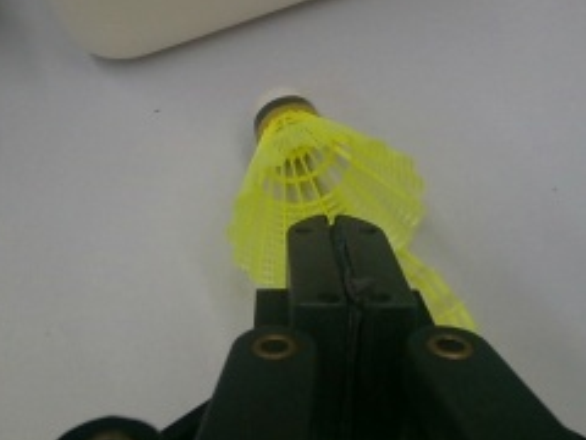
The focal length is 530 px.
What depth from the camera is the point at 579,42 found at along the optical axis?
244 mm

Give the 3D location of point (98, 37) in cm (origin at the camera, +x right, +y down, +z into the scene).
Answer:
(-8.8, -8.2, 23.9)

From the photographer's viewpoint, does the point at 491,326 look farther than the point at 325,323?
Yes

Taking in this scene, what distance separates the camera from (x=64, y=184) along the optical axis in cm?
22.4

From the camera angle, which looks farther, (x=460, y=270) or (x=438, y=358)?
(x=460, y=270)

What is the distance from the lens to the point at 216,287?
19.5 centimetres

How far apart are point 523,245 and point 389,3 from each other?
0.467 ft

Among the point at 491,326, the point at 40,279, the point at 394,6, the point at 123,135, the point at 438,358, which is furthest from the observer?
the point at 394,6

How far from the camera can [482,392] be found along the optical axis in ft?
0.214

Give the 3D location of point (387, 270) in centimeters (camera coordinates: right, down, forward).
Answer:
(1.7, 0.9, 9.4)

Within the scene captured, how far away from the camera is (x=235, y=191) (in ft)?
0.712

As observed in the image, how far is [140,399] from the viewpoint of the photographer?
176 mm

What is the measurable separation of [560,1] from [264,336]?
25.7 centimetres

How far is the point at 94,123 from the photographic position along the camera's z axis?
24.1cm

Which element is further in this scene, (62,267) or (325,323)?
(62,267)

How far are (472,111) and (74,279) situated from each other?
0.580ft

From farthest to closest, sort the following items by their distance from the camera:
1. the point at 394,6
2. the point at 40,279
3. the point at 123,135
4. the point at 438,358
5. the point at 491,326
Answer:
1. the point at 394,6
2. the point at 123,135
3. the point at 40,279
4. the point at 491,326
5. the point at 438,358

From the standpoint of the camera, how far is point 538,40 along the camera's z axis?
0.247m

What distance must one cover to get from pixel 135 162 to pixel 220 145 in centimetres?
3.7

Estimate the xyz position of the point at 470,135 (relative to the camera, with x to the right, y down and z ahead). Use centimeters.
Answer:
(7.4, -3.5, 22.2)

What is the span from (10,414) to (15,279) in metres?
0.051

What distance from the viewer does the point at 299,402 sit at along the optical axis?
6.3 centimetres

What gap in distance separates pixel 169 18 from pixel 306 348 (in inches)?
8.11
